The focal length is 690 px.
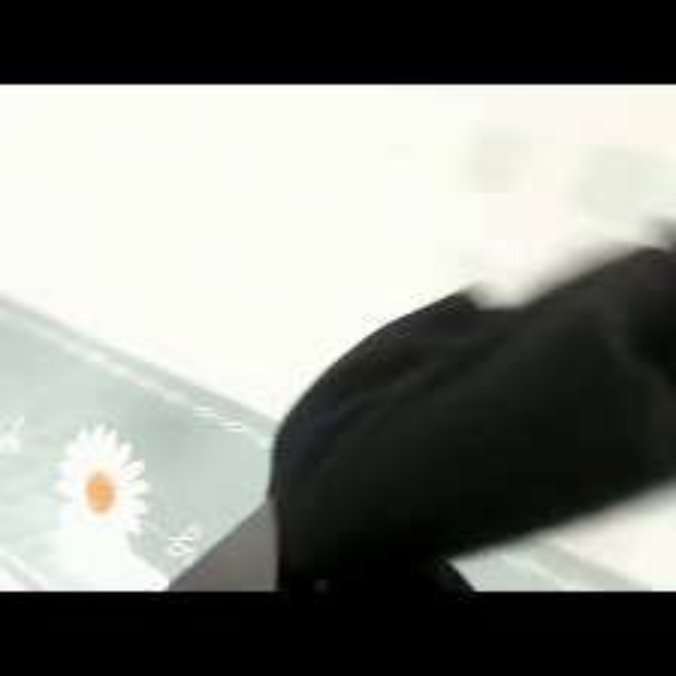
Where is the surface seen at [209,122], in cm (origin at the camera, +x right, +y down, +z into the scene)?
(-7.1, -21.5, 58.7)

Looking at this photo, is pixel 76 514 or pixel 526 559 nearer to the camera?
pixel 526 559

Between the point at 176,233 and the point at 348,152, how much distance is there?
17.8 centimetres

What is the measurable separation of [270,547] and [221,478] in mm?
441

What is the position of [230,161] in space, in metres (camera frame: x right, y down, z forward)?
(-0.052, -0.179, 0.578)

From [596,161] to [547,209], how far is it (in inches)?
1.51

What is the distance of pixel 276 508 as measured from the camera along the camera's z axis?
179 mm

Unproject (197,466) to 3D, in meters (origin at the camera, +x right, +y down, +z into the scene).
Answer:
(-0.083, 0.079, 0.602)

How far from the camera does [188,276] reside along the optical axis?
60.7cm

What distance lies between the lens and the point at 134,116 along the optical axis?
635mm

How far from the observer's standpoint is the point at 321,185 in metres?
0.53

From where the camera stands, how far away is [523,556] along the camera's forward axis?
1.506 ft

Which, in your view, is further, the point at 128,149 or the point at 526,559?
the point at 128,149

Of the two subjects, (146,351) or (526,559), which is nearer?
(526,559)

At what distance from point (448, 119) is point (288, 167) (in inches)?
5.22

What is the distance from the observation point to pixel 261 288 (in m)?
0.57

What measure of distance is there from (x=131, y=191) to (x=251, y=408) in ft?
0.78

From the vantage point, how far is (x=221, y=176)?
1.913 feet

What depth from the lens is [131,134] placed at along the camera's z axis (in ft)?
2.09

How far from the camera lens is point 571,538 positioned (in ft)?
1.46

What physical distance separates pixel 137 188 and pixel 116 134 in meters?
0.06
